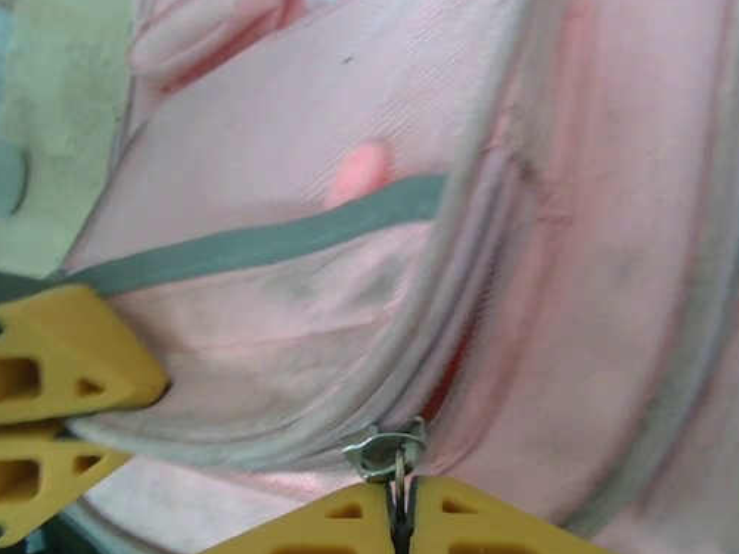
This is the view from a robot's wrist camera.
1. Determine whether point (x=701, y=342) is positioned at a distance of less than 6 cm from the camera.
no
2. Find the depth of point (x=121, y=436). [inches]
Its depth is about 5.0 in.
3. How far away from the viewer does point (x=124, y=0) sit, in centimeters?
Approximately 49.4 cm.
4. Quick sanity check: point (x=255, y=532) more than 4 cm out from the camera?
yes
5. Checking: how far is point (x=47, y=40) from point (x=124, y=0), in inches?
Straight line: 5.7 in.
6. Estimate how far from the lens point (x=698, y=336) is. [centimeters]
The camera is 13.7 cm from point (x=698, y=336).
